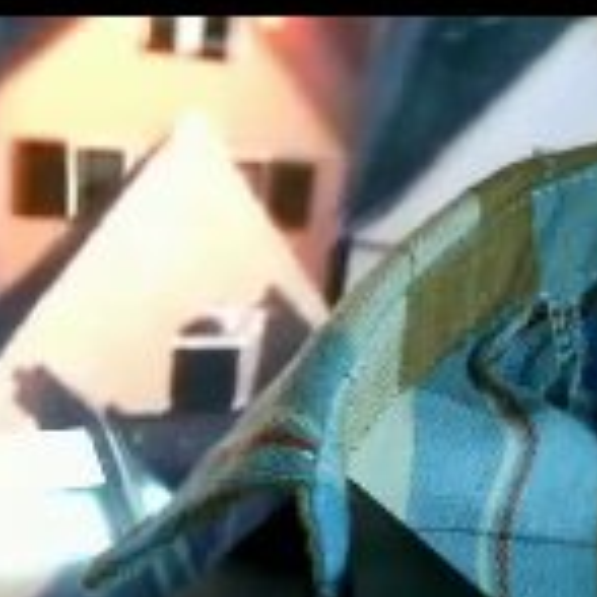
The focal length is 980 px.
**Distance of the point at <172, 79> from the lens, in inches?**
Around 6.4in.

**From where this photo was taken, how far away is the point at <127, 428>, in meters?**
Around 0.185m.

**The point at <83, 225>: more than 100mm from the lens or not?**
Yes.

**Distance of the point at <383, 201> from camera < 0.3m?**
Yes.

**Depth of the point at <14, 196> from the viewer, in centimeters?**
Around 16.0cm.

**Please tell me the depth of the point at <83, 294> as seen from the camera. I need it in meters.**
Around 0.171m.

